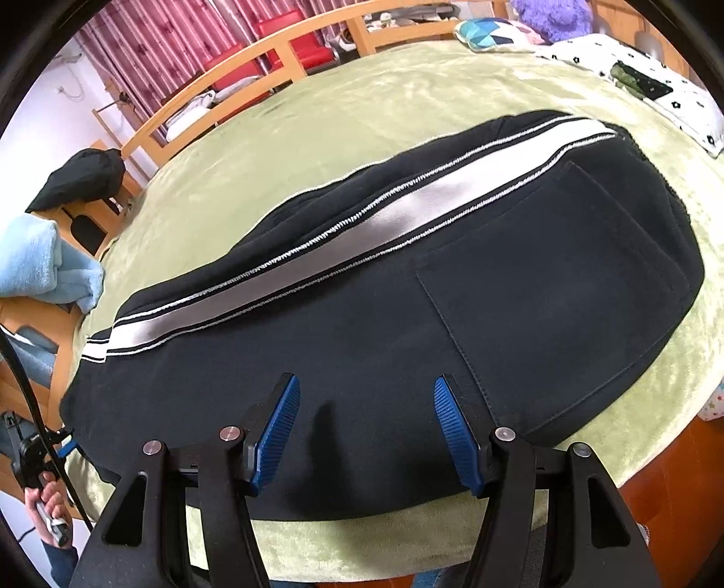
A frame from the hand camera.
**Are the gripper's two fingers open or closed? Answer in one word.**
Open

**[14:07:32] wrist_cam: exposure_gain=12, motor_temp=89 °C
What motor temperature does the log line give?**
The log line gives a motor temperature of 89 °C.

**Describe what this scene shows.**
A black garment with a pale stripe edged in white lies on a bed with a light green cover and a wooden frame. A black two-fingered gripper with blue pads reaches in from the bottom. Pink curtains and red chairs are in the background, and part of a person's hand shows at the lower left.

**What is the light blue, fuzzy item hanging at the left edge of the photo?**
It looks like a towel.

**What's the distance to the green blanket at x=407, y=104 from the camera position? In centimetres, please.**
39.5 cm, roughly.

